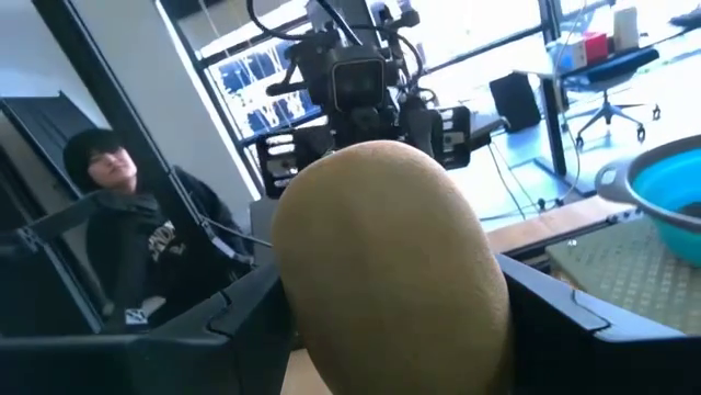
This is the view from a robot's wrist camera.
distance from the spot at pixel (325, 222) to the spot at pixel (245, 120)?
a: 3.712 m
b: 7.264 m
a
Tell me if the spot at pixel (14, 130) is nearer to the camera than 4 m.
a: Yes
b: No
a
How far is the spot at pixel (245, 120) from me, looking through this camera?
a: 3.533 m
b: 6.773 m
a
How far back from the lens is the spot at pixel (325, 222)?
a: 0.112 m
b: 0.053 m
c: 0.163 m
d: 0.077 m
d
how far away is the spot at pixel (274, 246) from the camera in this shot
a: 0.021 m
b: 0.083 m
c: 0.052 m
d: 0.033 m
b
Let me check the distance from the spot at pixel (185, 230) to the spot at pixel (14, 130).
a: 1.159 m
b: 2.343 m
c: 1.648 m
b
